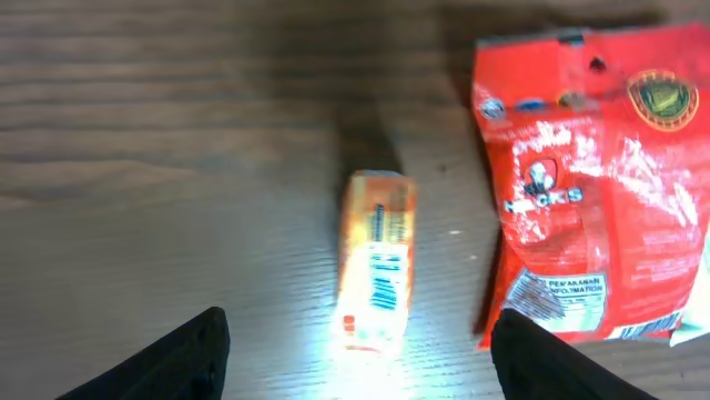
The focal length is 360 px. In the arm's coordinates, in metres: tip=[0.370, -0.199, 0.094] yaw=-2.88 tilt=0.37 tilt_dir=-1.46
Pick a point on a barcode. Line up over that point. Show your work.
Barcode: at (663, 323)
Where the gripper would land: (348, 274)
Offset right in the image ≈ 0.160 m
Offset up in the image ≈ -0.032 m
Image right, in the arm's axes = (cos(yaw), sin(yaw)) = (cos(-2.88), sin(-2.88)) = (-0.966, -0.259)
Image up, in the arm's axes = (-sin(yaw), cos(yaw)) = (0.259, -0.966)
Move = offset right × image right + offset up × image up = 0.160 × (-0.966, -0.259) + (-0.032) × (0.259, -0.966) = (-0.163, -0.011) m
New position = tip + move = (0.370, -0.199) + (-0.163, -0.011) = (0.207, -0.210) m
Distance to move = √((-0.163)² + (-0.011)²) = 0.163 m
Lined up to begin with (within 0.02 m)? 0.163 ≥ 0.02, so no
